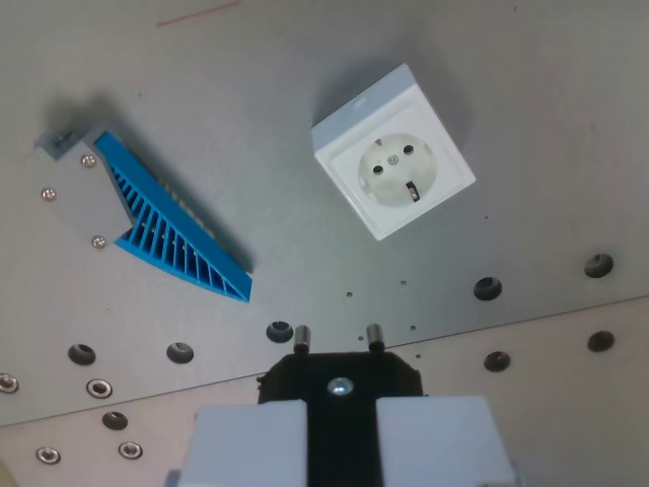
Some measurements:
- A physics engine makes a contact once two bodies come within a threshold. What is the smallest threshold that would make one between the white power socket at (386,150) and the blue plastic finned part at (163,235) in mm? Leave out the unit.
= 84
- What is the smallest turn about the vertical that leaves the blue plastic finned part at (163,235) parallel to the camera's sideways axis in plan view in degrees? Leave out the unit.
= 50
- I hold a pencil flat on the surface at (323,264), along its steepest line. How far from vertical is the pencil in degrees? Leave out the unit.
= 90
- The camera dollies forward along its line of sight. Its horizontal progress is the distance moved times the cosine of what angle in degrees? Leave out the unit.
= 63
